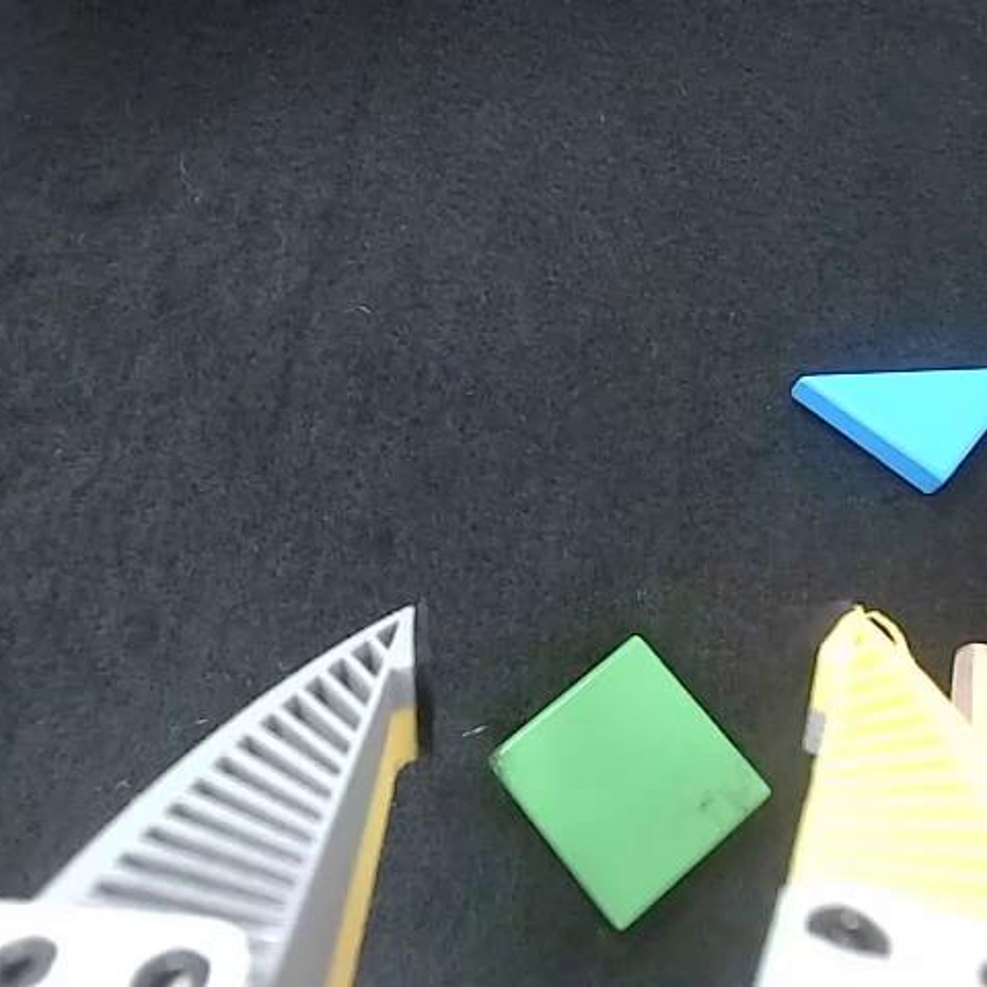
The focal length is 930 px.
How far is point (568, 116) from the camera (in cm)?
22.5
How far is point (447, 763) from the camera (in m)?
0.170
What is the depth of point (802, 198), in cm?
21.5
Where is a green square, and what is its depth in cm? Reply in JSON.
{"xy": [630, 778], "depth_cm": 16.1}
